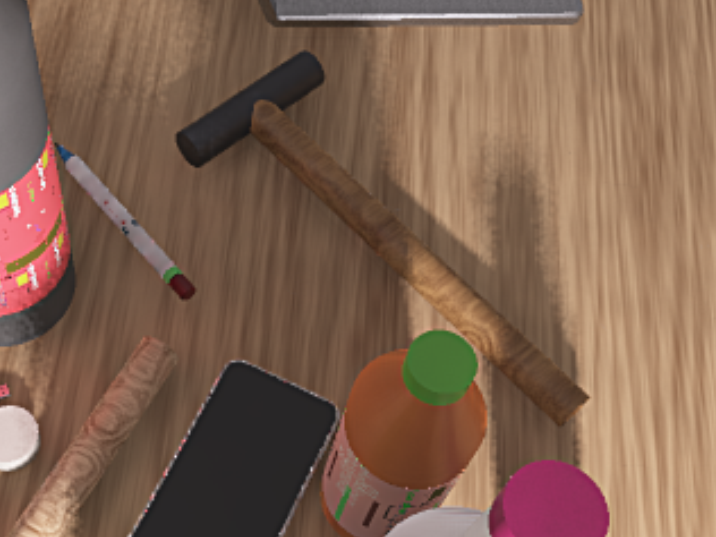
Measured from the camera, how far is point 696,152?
2.556ft

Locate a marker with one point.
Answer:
(128, 225)

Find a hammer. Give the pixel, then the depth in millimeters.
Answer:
(377, 225), 685 millimeters

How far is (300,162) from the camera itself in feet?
2.311

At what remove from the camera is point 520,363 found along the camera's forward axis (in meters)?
0.651

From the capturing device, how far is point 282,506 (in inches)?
23.68

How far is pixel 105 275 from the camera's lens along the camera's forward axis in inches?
26.29

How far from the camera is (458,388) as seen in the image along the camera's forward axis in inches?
18.24

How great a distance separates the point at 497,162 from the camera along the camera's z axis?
753 mm

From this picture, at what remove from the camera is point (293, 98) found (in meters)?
0.737
